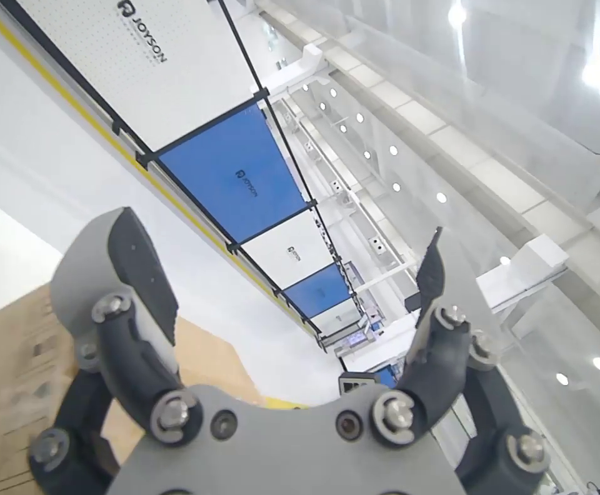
From the camera's viewpoint, is the spot at <491, 45> closer in than the spot at <302, 39>? Write 1 for yes and 0 for no. Answer: 1
From the camera's viewpoint, is the spot at <494, 292> closer in than the spot at <114, 51>? Write 1 for yes and 0 for no. Answer: 0
From the camera's viewpoint, is the spot at <350, 301> closer in than the spot at <372, 23>? Write 1 for yes and 0 for no. Answer: 1
Please tell me the depth of the spot at <532, 49> as seen from the camera. Report lengths in m. Answer: 5.09
Not the pixel distance, the real one: how far is the spot at <350, 301> from the spot at <372, 23>? Report lengths in m. Answer: 7.54
Determine the distance from the spot at <302, 39> to the spot at <491, 45>. Report lengths in m. Answer: 5.26
How long would a straight line from the spot at <532, 49> to the spot at <114, 51> be? Report lengths in m. Answer: 6.95
